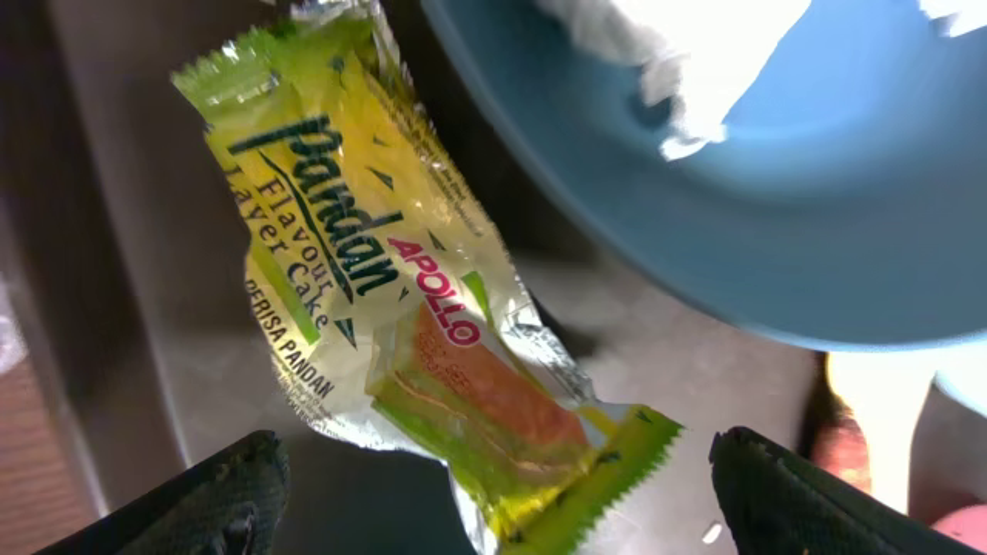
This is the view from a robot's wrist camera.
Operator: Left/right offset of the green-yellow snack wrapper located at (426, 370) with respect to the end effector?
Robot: 1.5 cm left
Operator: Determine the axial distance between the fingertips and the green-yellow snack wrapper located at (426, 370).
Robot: 1.9 cm
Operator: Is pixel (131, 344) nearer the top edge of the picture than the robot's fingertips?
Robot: yes
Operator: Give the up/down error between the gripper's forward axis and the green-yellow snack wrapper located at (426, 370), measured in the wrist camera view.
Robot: 0.6 cm up
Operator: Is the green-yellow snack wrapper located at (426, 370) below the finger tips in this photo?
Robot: no
